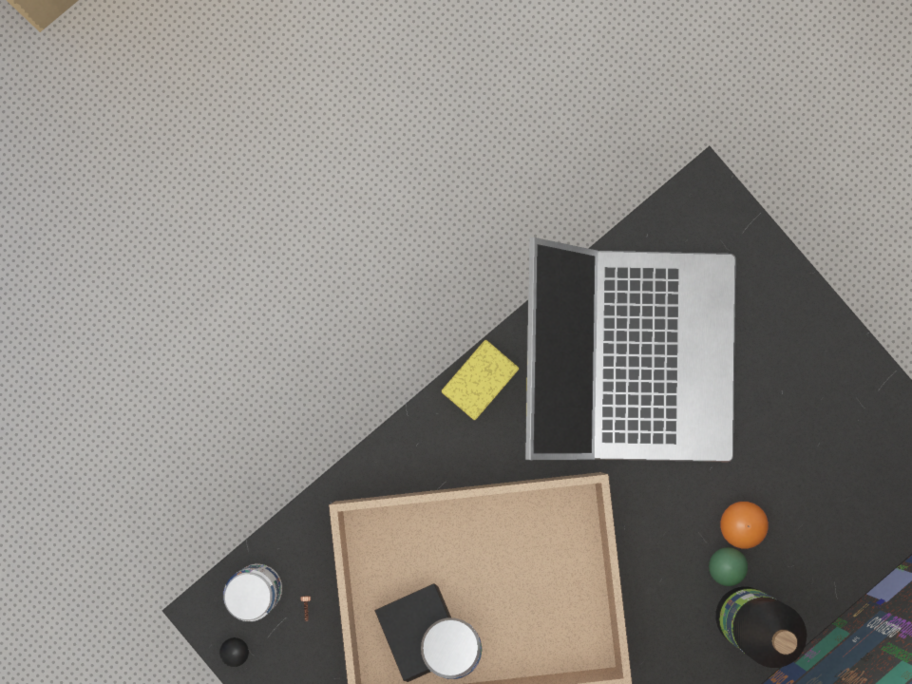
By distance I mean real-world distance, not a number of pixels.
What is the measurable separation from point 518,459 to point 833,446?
1.552 ft

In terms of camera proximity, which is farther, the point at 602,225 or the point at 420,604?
the point at 602,225

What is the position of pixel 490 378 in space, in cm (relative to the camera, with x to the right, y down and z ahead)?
(5.1, 5.4, 252.0)

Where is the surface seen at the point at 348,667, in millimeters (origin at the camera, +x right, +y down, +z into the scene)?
(-153, 462, 2411)

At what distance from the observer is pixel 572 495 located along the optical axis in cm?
254.0

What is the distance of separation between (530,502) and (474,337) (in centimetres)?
71.9

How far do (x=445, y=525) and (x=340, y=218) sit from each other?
0.88 metres

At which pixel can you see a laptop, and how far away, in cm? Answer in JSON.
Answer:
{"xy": [630, 354], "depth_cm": 254.2}

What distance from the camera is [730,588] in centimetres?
253.7

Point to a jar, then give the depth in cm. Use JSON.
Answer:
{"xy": [253, 592], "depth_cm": 240.8}

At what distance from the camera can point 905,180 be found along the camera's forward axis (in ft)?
10.58

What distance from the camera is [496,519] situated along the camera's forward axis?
253.8 cm

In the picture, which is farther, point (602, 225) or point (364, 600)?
point (602, 225)

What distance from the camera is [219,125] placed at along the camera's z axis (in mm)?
3230

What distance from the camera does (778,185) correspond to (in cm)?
322.5

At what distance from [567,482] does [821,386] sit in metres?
0.43

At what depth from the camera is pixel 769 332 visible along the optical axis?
2556 mm

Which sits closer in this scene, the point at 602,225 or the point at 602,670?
the point at 602,670

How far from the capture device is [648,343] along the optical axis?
2.54m
